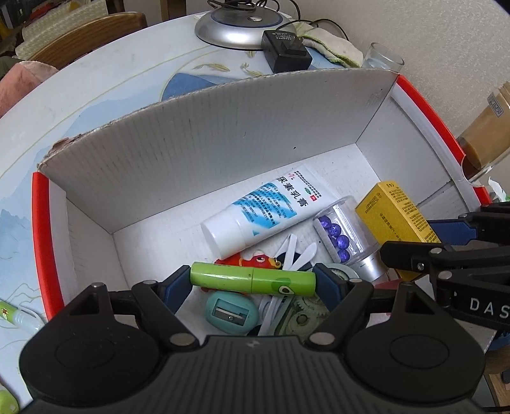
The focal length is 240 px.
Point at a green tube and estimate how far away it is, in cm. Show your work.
Position in the image: (206, 275)
Opposite edges: (190, 274), (315, 285)
Span in pixels = √((315 − 190)² + (285 − 274)²) = 125 px
Real span ≈ 7.4 cm
Distance = focal length × real span ÷ span in pixels = 240 × 7.4 ÷ 125 = 14.2 cm
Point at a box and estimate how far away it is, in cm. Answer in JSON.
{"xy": [388, 213], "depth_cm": 14.5}
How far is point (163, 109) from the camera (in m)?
0.110
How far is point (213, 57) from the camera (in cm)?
29.8
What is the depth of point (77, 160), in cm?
10.3
